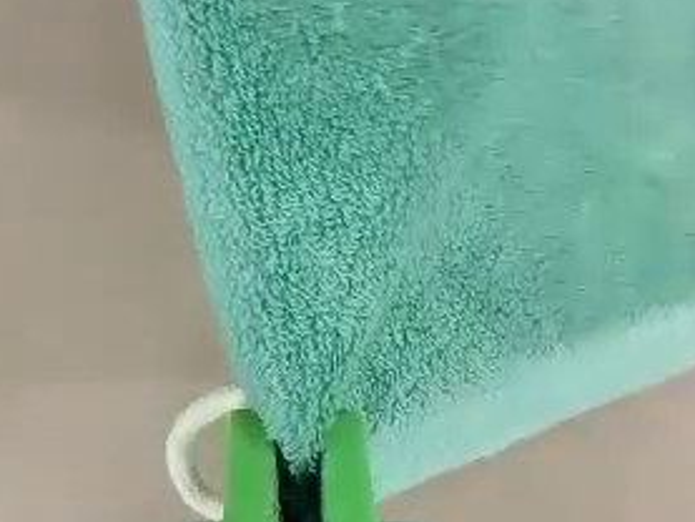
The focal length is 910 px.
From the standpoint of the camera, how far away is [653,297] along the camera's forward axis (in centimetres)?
24.6

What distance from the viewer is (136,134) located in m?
0.231

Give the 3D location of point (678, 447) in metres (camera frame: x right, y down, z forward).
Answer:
(0.112, 0.063, 0.290)

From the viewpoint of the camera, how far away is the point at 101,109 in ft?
0.746

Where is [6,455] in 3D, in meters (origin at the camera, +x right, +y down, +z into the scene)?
(-0.104, 0.060, 0.263)

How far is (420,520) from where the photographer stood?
0.940ft

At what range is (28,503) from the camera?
270mm

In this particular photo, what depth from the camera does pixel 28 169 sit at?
0.757 feet

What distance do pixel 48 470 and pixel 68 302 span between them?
5.9 centimetres

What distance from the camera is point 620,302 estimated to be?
245 millimetres

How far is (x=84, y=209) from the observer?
0.777 feet

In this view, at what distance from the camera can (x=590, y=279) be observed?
23.9 cm

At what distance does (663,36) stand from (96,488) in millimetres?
208

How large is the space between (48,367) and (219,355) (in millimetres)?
50

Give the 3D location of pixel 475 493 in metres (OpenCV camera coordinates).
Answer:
(0.042, 0.074, 0.286)
